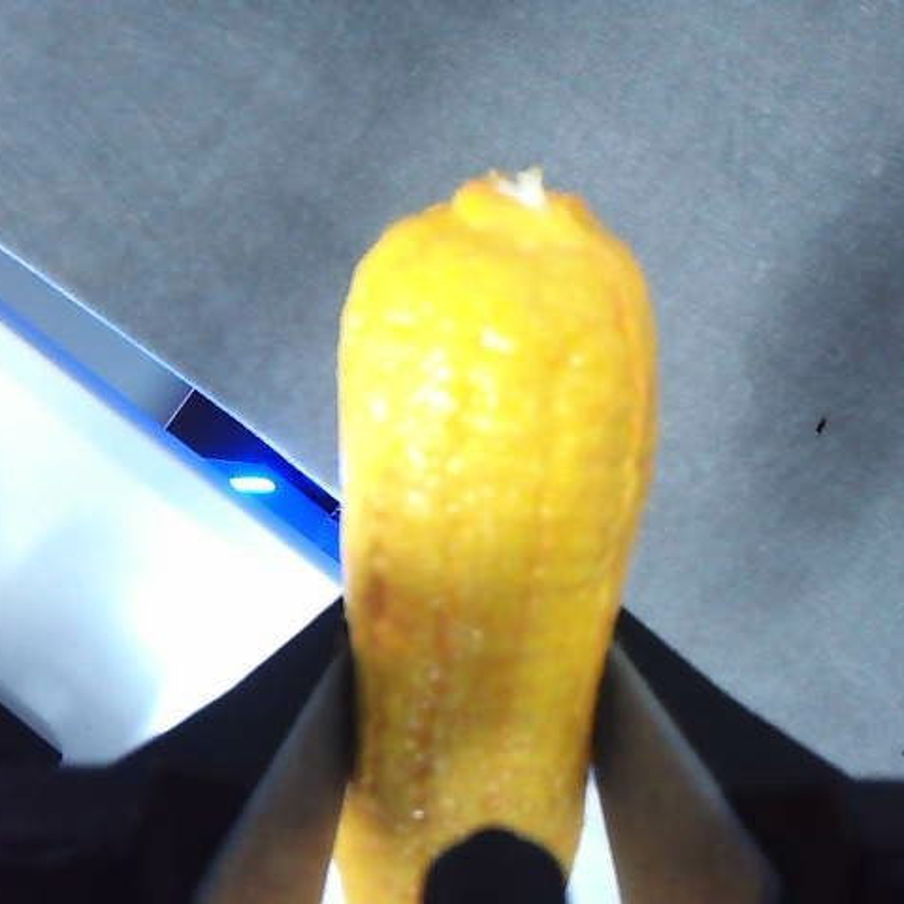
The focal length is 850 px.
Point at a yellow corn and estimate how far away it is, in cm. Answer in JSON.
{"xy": [494, 547], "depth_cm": 9.5}
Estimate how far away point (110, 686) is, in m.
0.355
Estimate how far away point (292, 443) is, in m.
0.341
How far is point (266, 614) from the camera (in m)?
0.346
